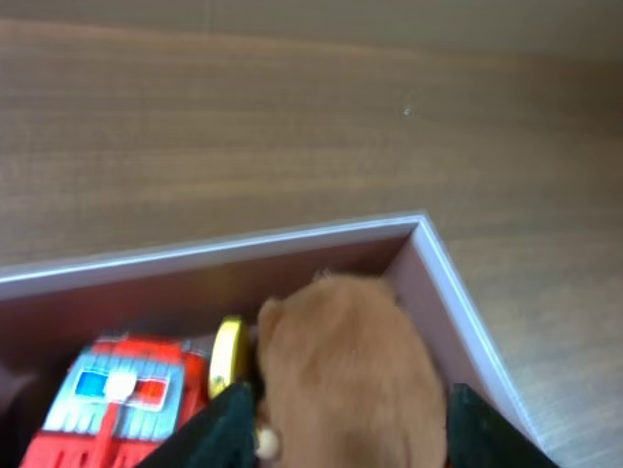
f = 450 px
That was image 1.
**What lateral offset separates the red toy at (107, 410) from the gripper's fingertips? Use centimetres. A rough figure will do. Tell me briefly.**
For the red toy at (107, 410): 8 centimetres to the left.

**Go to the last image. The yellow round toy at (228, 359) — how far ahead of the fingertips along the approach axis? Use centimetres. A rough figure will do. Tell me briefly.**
8 centimetres more.

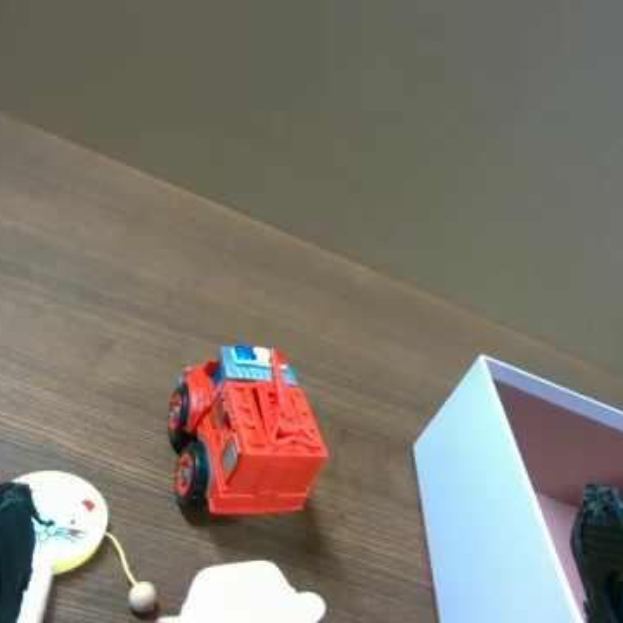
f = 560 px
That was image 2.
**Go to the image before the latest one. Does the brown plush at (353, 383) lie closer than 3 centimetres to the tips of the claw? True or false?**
False

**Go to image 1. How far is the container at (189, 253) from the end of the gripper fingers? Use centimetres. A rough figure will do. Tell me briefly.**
Close to 10 centimetres.

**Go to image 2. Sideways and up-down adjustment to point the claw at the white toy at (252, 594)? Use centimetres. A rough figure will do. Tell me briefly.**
2 centimetres to the left and 12 centimetres down, roughly.

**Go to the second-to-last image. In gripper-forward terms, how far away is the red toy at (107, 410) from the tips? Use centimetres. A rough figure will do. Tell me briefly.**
4 centimetres along the approach axis.

